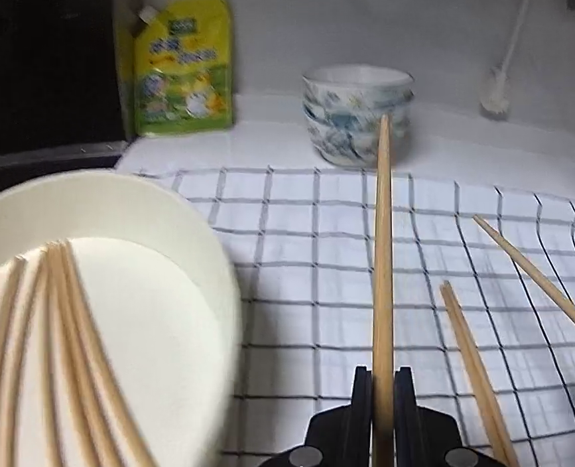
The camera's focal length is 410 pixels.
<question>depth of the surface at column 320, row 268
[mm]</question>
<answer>327 millimetres</answer>
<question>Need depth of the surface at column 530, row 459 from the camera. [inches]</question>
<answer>7.7 inches</answer>
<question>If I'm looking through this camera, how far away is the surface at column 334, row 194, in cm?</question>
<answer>38.9 centimetres</answer>
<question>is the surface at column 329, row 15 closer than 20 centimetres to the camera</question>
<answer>no</answer>
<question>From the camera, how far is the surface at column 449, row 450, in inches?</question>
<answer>3.0 inches</answer>
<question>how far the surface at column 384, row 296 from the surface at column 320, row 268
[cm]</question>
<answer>18.3 centimetres</answer>
